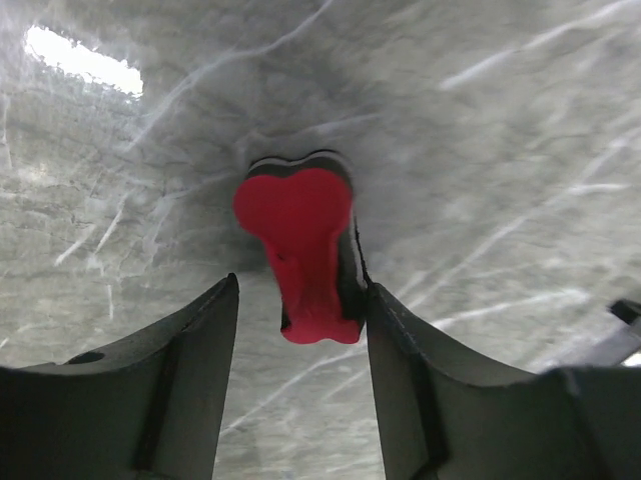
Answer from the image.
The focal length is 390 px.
I'd like the distance from the camera to the bright rectangular glare. Report lengths in cm. No need to be exact. Don't use digits. Answer: eleven centimetres
Say whether the spot at (626, 123) is located less than 30 centimetres from the camera that shot this. True or false? Answer: true
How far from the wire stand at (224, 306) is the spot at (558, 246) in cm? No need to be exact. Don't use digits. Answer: not in this picture
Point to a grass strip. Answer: not found
